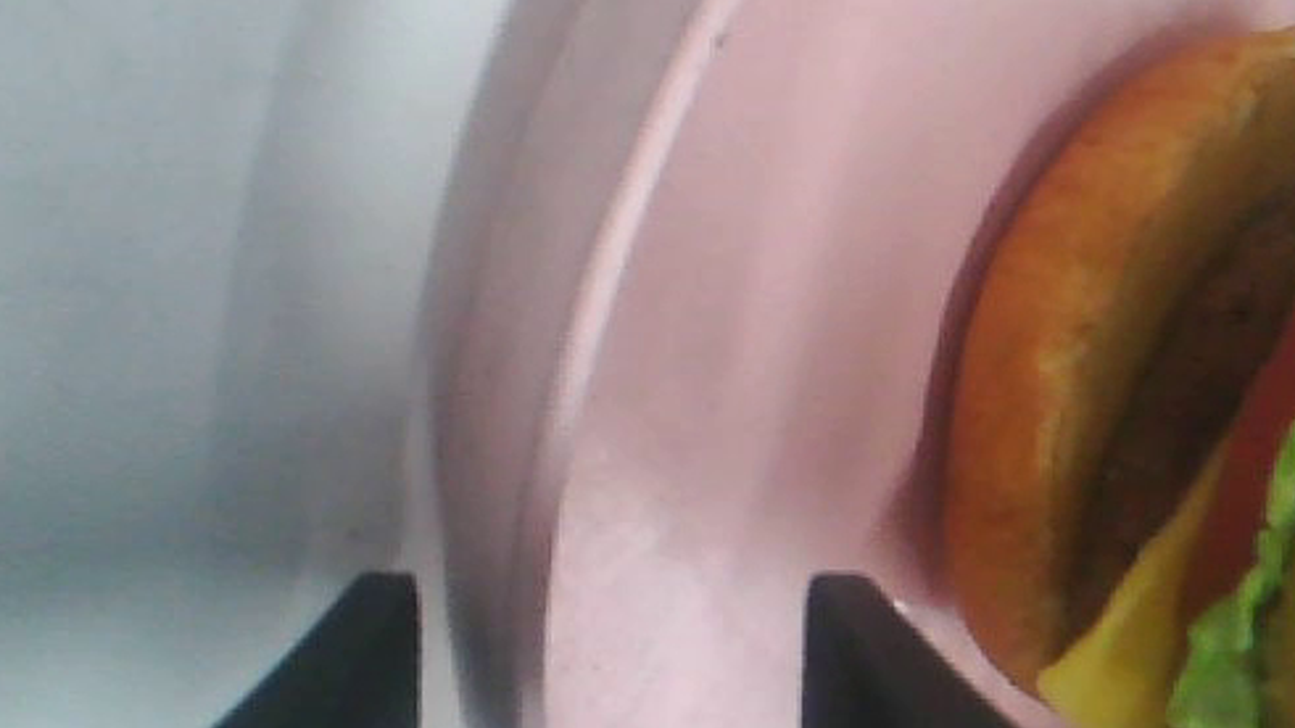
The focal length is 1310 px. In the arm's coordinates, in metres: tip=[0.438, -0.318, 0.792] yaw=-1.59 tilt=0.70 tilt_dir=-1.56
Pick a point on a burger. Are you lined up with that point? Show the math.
Burger: at (1211, 507)
Where the gripper would land if it went straight down: (485, 574)
Offset right in the image ≈ 0.069 m
Offset up in the image ≈ 0.002 m
Image right, in the arm's axes = (cos(yaw), sin(yaw)) = (cos(-1.59), sin(-1.59)) = (-0.019, -1.000)
Image up, in the arm's axes = (-sin(yaw), cos(yaw)) = (1.000, -0.019)
Move = offset right × image right + offset up × image up = 0.069 × (-0.019, -1.000) + 0.002 × (1.000, -0.019) = (0.001, -0.069) m
Target = tip + move = (0.438, -0.318) + (0.001, -0.069) = (0.439, -0.387) m
Distance to move = √(0.001² + (-0.069)²) = 0.069 m
Lined up (within 0.02 m)? 0.069 ≥ 0.02, so no
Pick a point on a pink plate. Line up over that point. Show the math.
Pink plate: at (829, 270)
Where the gripper would land if it went straight down: (485, 574)
Offset right in the image ≈ 0.055 m
Offset up in the image ≈ 0.021 m
Image right, in the arm's axes = (cos(yaw), sin(yaw)) = (cos(-1.59), sin(-1.59)) = (-0.019, -1.000)
Image up, in the arm's axes = (-sin(yaw), cos(yaw)) = (1.000, -0.019)
Move = offset right × image right + offset up × image up = 0.055 × (-0.019, -1.000) + 0.021 × (1.000, -0.019) = (0.020, -0.055) m
Target = tip + move = (0.438, -0.318) + (0.020, -0.055) = (0.458, -0.373) m
Distance to move = √(0.020² + (-0.055)²) = 0.059 m
Lined up before the move (within 0.02 m)? 0.059 ≥ 0.02, so no
